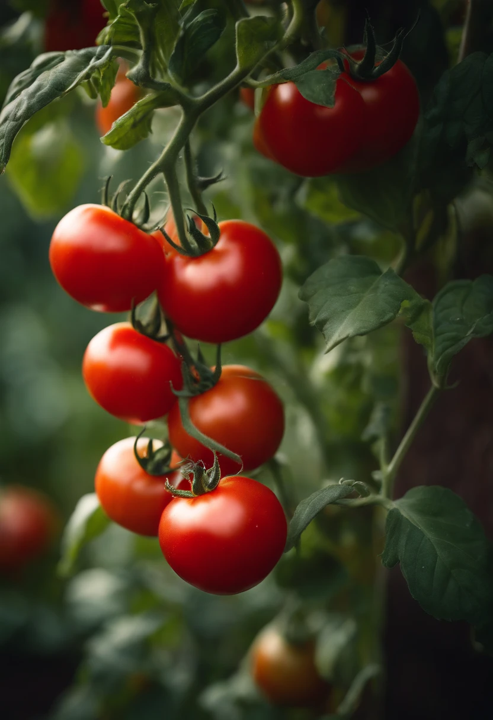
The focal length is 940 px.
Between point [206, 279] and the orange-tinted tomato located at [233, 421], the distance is 7 cm.
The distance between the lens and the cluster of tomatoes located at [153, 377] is 46 cm.
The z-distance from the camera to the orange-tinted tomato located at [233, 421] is 46 cm.
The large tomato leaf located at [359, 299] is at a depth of 42 cm.
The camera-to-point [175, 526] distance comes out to 42 cm.
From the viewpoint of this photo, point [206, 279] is 44 cm away.
